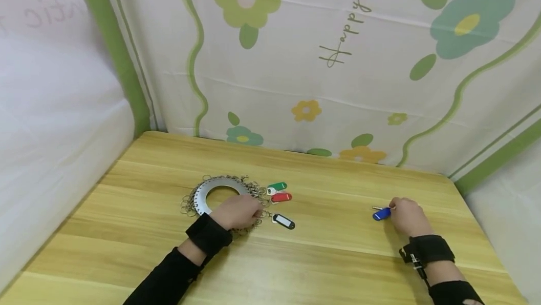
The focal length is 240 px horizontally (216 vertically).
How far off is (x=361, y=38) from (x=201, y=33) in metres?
0.337

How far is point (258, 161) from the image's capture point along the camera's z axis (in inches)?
27.96

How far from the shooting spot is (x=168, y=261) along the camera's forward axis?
1.386ft

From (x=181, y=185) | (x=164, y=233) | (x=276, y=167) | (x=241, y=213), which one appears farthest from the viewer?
(x=276, y=167)

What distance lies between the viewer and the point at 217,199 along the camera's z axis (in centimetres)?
58.2

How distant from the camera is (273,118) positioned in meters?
0.669

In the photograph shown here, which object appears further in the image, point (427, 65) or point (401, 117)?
point (401, 117)

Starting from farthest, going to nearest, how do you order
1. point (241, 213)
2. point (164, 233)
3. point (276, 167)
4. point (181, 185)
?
point (276, 167) > point (181, 185) > point (164, 233) > point (241, 213)

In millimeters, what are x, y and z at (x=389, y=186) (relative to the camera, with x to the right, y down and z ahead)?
(356, 113, 717)

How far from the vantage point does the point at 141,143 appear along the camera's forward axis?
2.347 ft

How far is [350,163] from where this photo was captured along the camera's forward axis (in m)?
0.763

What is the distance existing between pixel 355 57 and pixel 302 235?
0.459 metres

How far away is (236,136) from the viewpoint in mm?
743

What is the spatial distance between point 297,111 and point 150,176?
436 mm

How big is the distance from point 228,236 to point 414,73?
1.762ft

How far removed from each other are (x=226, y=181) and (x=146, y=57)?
1.307 ft

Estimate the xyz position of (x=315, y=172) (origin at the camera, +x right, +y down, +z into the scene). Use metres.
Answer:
(0.135, 0.068, 0.713)

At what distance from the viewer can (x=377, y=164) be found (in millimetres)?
773

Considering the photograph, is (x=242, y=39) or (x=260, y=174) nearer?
(x=242, y=39)

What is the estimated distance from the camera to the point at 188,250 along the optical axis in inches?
15.92

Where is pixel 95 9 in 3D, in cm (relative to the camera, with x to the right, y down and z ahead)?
(-33.2, -30.1, 44.0)

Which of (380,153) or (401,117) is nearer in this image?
(401,117)

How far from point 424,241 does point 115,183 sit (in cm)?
70.2
